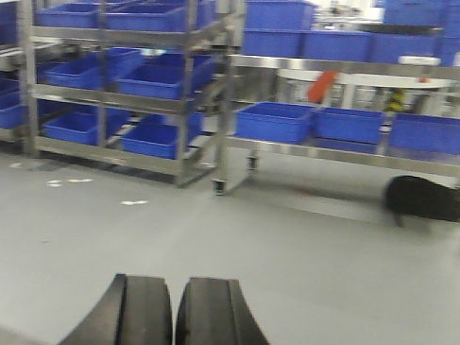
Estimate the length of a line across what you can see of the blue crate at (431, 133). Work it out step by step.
Physical span ≈ 19.8 cm
Opposite edges: (430, 150), (434, 117)
Span in pixels = √((434 - 430)² + (150 - 117)²) = 33 px
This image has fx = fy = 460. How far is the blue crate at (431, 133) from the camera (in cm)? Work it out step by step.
Depth = focal length · physical span / span in pixels = 460 · 19.8 / 33 = 276.0 cm
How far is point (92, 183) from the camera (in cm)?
301.4
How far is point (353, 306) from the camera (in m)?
1.78
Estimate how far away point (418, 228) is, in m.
2.51
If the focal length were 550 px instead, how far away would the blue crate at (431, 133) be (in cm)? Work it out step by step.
Depth = focal length · physical span / span in pixels = 550 · 19.8 / 33 = 330.0 cm
